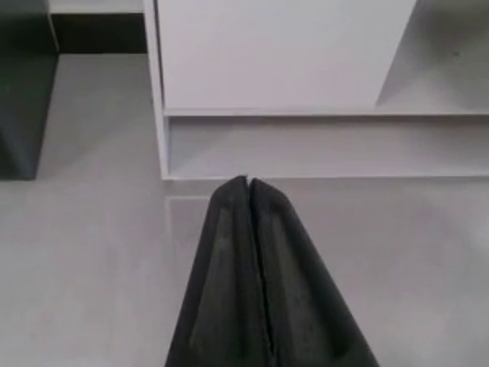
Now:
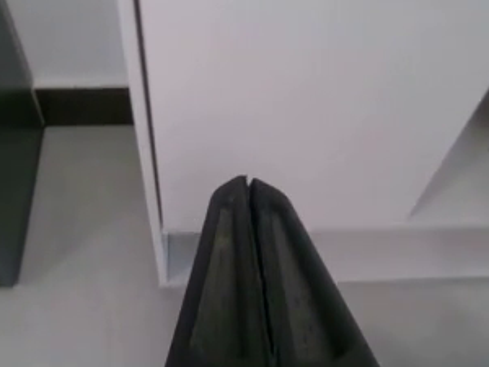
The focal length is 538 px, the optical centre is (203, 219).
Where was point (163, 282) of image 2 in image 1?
[165, 174]
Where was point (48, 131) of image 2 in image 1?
[61, 58]
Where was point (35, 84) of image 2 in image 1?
[51, 9]
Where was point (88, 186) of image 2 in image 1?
[99, 103]
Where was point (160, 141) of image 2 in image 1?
[165, 11]
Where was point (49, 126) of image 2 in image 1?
[63, 53]
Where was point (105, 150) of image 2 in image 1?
[113, 74]
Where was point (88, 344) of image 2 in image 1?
[100, 229]
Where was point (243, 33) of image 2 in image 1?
out of view
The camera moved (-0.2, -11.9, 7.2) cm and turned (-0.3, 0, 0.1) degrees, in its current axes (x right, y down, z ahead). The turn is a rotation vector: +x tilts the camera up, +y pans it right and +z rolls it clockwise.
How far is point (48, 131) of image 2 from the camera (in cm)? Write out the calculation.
Match in image 1: (61, 58)
Lens distortion: small
With the camera's turn undone = (61, 58) rotated by (0.3, 0, -0.1) degrees = (60, 55)
Disparity in y = 55 - 131 = -76 px
Pixels from centre = 55 - 219 = -164 px
Depth = (focal length * move down - pixels from centre * move ahead) / disparity = (538 * (-11.9) - (-164) * 7.2) / (-76) = (-6402.2 - (-1180.8)) / (-76) = -5221.4 / (-76) = 68.7 cm
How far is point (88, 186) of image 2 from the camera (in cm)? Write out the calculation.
Match in image 1: (99, 103)
Lens distortion: small
With the camera's turn undone = (99, 103) rotated by (0.3, 0, -0.1) degrees = (99, 100)
Disparity in y = 100 - 186 = -86 px
Pixels from centre = 100 - 219 = -119 px
Depth = (focal length * move down - pixels from centre * move ahead) / disparity = (538 * (-11.9) - (-119) * 7.2) / (-86) = (-6402.2 - (-856.8)) / (-86) = -5545.4 / (-86) = 64.5 cm
